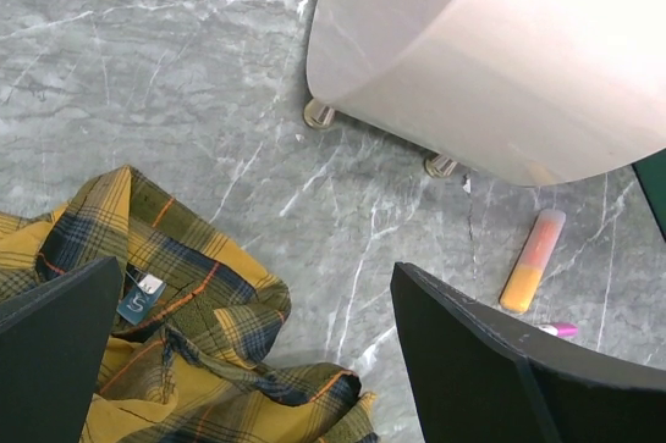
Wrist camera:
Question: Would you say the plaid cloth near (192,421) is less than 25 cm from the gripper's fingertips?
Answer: yes

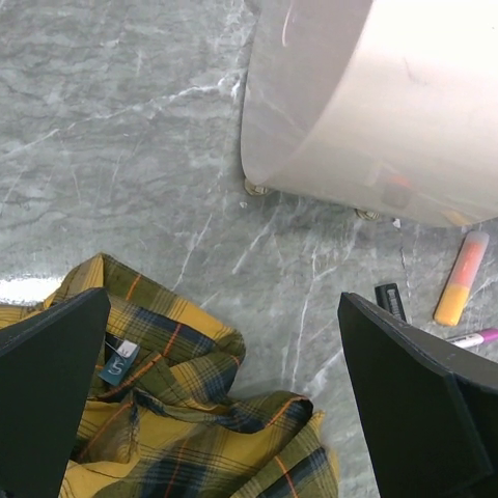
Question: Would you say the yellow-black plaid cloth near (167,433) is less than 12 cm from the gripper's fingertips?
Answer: no

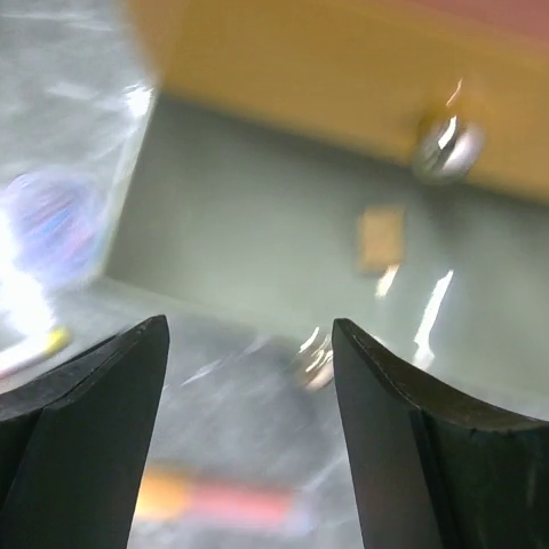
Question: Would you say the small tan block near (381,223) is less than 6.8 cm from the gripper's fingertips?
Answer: no

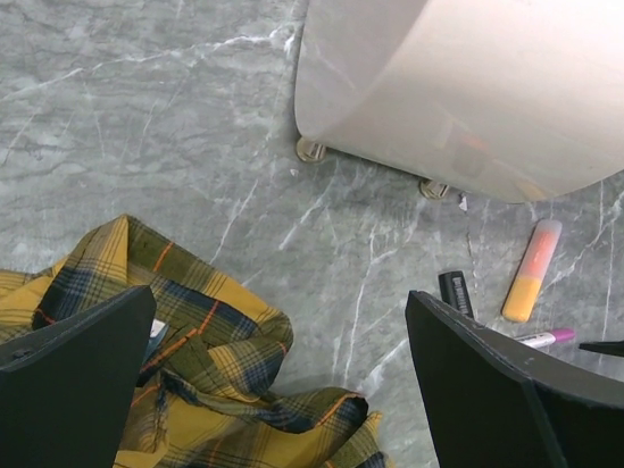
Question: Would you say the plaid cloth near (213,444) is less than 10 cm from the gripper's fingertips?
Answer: no

